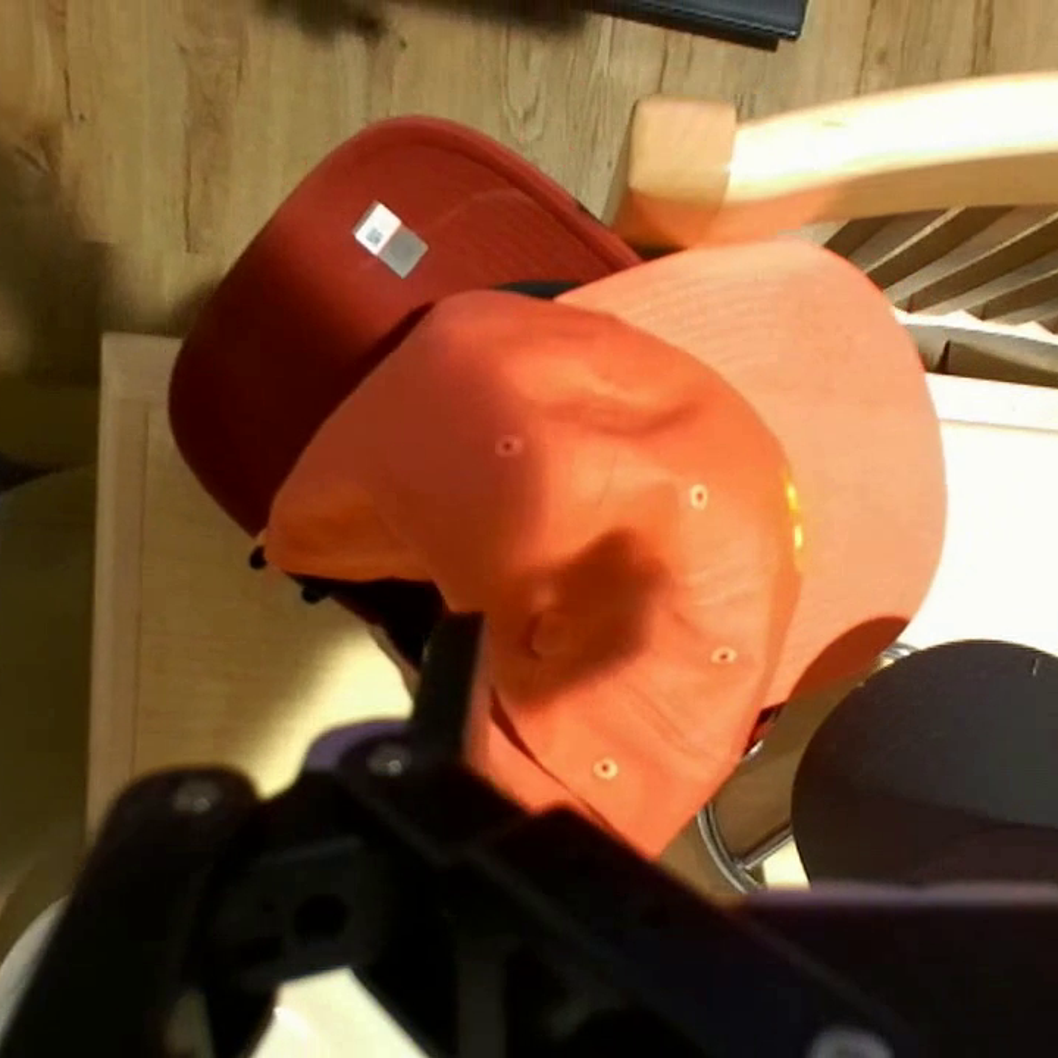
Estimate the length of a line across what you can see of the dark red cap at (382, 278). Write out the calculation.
True size ≈ 17.0 cm
Endpoints: (172, 428), (536, 170)
Apparent size = √((536 − 172)² + (428 − 170)²) = 446 px
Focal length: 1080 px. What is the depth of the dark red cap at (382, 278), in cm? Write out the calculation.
Distance = focal length × true size / apparent size = 1080 × 17.0 / 446 = 41.2 cm
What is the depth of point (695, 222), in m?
0.365
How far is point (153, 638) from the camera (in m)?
0.452
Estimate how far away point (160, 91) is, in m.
1.157
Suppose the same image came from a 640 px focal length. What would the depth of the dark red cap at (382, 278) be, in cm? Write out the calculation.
Distance = focal length × true size / apparent size = 640 × 17.0 / 446 = 24.4 cm
